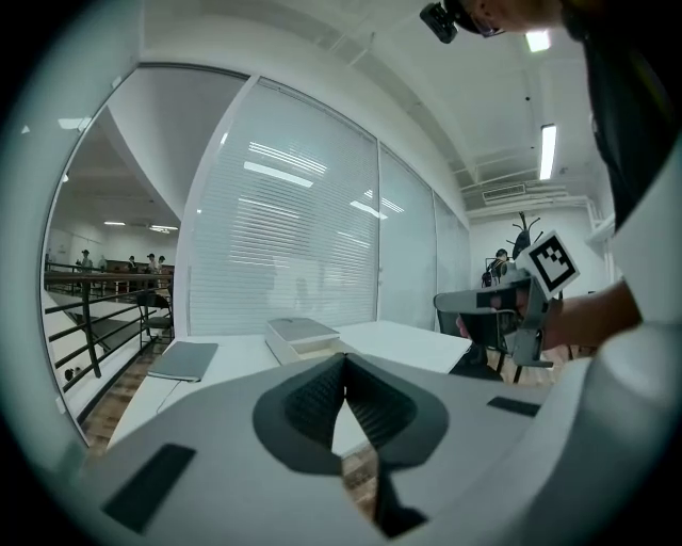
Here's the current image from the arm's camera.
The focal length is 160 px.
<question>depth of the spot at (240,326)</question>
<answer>59 cm</answer>
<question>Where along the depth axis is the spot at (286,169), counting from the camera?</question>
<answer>72 cm</answer>
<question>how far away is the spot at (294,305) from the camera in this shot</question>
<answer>74 cm</answer>
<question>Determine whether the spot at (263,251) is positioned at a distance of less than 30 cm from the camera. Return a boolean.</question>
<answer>false</answer>
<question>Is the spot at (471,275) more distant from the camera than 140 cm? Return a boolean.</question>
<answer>true</answer>
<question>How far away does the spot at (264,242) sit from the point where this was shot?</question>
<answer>66 cm</answer>
